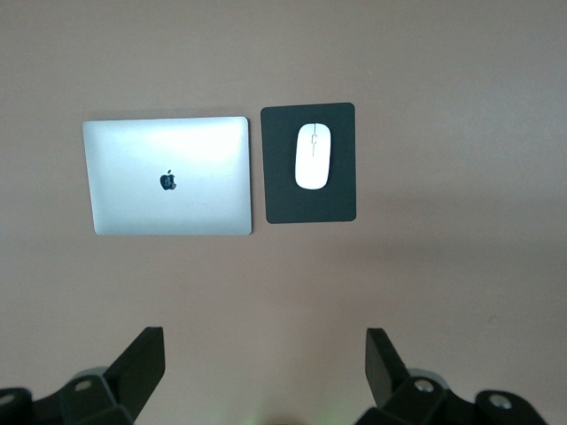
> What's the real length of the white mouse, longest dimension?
115 mm.
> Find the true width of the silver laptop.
211 mm.
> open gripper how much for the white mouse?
59 mm.
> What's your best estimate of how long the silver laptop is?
305 mm.
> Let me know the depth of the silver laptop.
627 mm.
